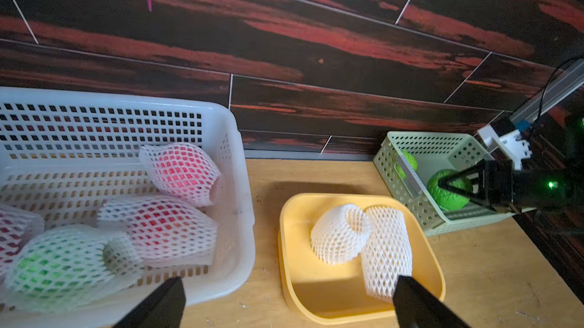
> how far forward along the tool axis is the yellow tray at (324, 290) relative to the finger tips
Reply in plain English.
15.0 cm along the approach axis.
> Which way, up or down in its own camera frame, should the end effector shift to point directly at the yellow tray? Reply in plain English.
Direction: down.
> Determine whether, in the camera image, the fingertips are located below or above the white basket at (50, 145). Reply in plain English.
The fingertips appear below the white basket at (50, 145) in the camera image.
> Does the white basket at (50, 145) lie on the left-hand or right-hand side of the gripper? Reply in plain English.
My answer: left.
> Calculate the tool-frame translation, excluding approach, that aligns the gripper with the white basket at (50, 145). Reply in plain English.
Move 32.9 cm left and 3.0 cm down.
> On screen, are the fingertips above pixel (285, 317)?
Yes.
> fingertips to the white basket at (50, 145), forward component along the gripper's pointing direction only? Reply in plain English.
22.5 cm more.
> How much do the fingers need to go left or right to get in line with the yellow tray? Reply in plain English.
Around 5.8 cm right.
